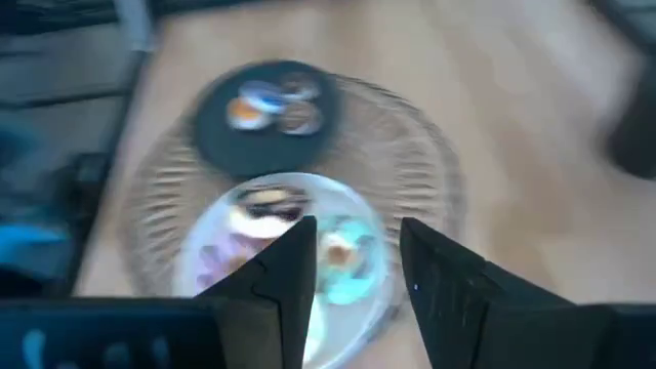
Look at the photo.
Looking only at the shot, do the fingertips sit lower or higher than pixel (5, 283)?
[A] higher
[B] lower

A

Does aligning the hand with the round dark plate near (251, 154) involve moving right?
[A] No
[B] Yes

A

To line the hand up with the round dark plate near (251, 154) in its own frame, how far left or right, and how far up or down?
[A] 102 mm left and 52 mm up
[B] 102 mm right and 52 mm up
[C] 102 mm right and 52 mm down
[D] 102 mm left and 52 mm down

D

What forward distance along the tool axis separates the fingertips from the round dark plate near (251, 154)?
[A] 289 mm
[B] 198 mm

A

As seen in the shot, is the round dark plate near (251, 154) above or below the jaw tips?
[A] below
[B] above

B

